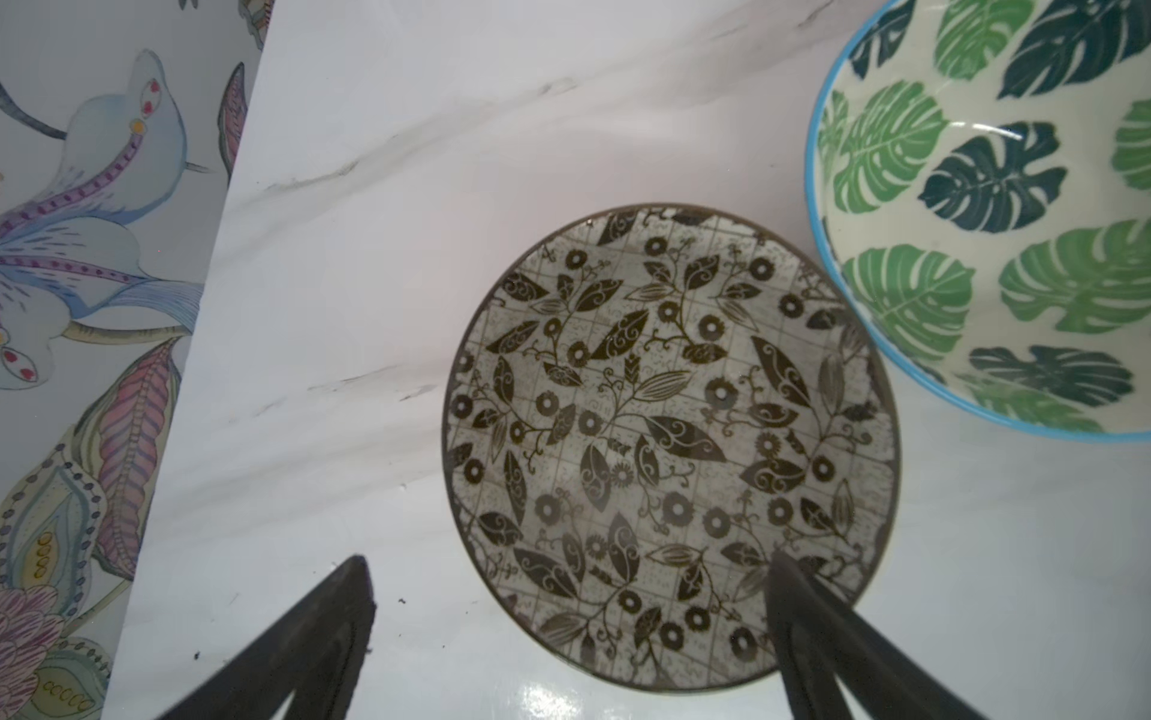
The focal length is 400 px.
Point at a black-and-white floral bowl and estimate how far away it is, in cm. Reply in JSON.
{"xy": [669, 436], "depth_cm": 15.2}
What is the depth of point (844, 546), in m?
0.103
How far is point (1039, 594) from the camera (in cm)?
13.6
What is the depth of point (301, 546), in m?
0.177
